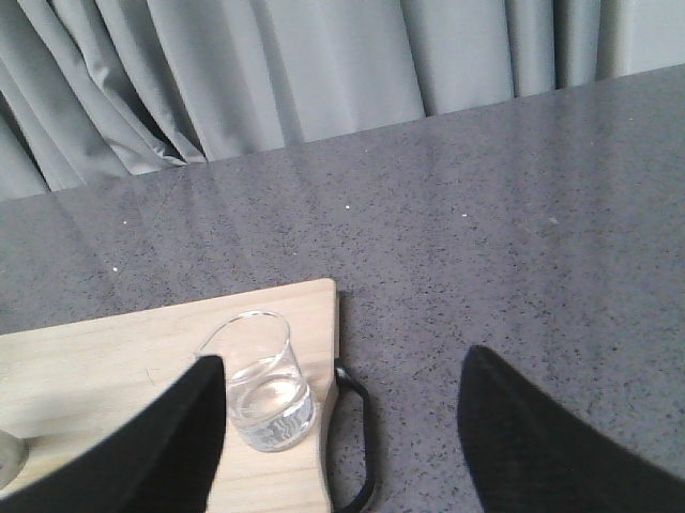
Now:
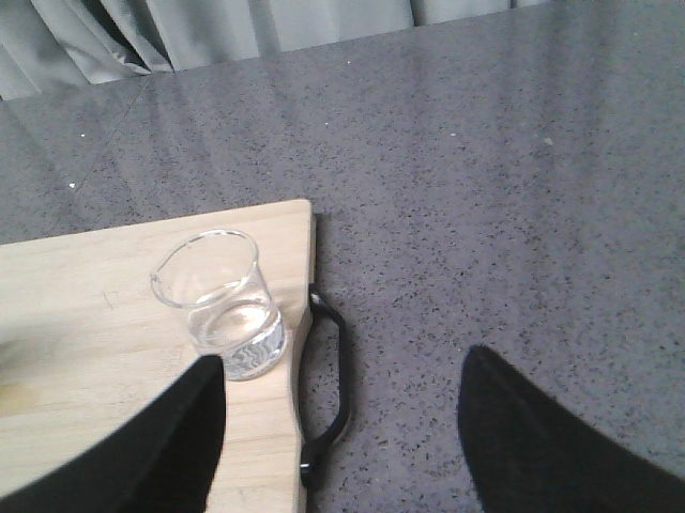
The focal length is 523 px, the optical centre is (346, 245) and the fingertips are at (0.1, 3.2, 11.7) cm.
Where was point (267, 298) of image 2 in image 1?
[297, 373]
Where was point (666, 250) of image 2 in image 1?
[668, 322]
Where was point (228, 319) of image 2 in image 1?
[262, 393]
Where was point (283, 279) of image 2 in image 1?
[310, 354]
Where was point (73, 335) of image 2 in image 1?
[118, 410]
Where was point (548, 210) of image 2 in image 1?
[556, 285]
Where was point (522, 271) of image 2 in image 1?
[534, 344]
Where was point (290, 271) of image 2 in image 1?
[317, 347]
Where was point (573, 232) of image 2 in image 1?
[580, 306]
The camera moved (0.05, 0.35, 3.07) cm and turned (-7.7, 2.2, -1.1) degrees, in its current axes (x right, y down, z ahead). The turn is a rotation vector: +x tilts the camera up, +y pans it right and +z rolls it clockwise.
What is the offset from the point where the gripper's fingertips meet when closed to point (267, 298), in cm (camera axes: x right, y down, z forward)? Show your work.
Same point in image 1: (297, 373)
Lens distortion: small
With the camera's turn undone = (297, 373) rotated by (7.7, -2.2, 1.1) degrees = (276, 300)
Disparity in x = 276 - 267 = 9 px, too small to triangulate
Estimated depth ~ 24.6 cm
Right of the camera = (x - centre x) * depth / focal length = (267 - 346) * 24.6 / 523 = -3.7 cm
Down from the camera = (y - centre y) * depth / focal length = (298 - 245) * 24.6 / 523 = 2.5 cm
Offset = (right, down, depth) - fingertips = (-3.7, 2.5, 24.6) - (0.1, 3.2, 11.7) = (-3.8, -0.7, 12.9) cm
Is that point where the fingertips would close? no
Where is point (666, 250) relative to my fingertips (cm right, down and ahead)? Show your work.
Same point in image 1: (668, 322)
Lens distortion: small
With the camera's turn undone = (668, 322) rotated by (7.7, -2.2, 1.1) degrees = (637, 256)
Disparity in x = 637 - 666 = -29 px
Pixels from centre = 637 - 346 = 291 px
Depth = (focal length * move right - pixels from centre * move ahead) / disparity = (523 * 0.05 - 291 * 3.07) / (-29) = (26.15 - 893.37) / (-29) = -867.22 / (-29) = 29.9 cm
Right of the camera ~ 18.1 cm
Down from the camera ~ 0.3 cm
Offset = (right, down, depth) - fingertips = (18.1, 0.3, 29.9) - (0.1, 3.2, 11.7) = (18.0, -2.9, 18.2) cm
Is that point where the fingertips would close? no
